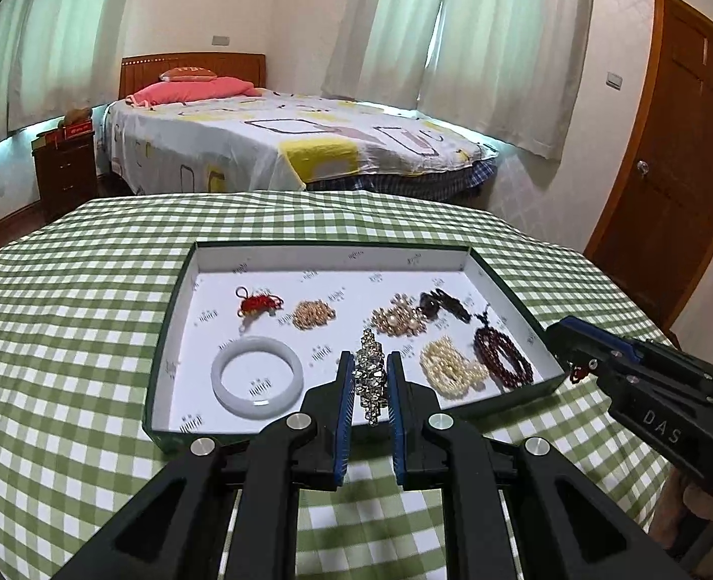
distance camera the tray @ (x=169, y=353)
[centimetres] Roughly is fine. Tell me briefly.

I'd say 20 cm.

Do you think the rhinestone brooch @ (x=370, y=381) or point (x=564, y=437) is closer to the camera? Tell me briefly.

It looks like the rhinestone brooch @ (x=370, y=381) is nearer.

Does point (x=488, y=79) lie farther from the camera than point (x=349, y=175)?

yes

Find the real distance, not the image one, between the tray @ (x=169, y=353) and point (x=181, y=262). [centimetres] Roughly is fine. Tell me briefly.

Best guess: 15 cm.

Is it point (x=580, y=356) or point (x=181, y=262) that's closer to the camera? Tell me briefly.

Point (x=580, y=356) is closer to the camera.

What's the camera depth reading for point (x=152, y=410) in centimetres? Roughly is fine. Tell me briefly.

I'd say 15 cm.

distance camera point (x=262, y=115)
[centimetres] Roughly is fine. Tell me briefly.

Point (x=262, y=115) sits about 87 cm away.

